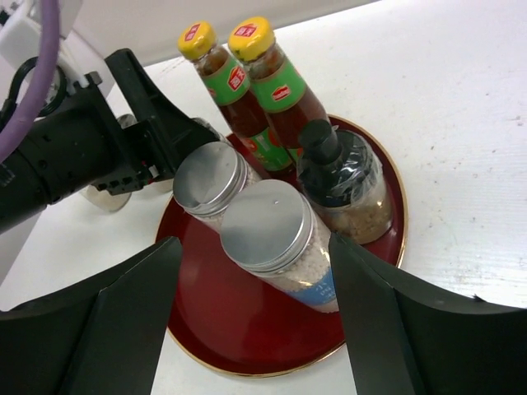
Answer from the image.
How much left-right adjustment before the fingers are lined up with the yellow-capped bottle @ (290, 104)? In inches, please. It comes to 1.0 in to the right.
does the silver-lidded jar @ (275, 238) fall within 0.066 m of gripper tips Yep.
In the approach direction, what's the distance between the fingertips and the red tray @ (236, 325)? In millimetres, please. The red tray @ (236, 325): 35 mm.
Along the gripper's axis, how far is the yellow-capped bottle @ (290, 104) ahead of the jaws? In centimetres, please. 14.5 cm in the pointing direction.
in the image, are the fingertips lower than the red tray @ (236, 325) Nope.
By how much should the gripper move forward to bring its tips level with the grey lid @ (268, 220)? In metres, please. Roughly 0.033 m ahead of the tips.
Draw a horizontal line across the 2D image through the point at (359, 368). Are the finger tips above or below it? In the 2D image, the finger tips are above the point at (359, 368).
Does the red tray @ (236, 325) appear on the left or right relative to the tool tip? Left!
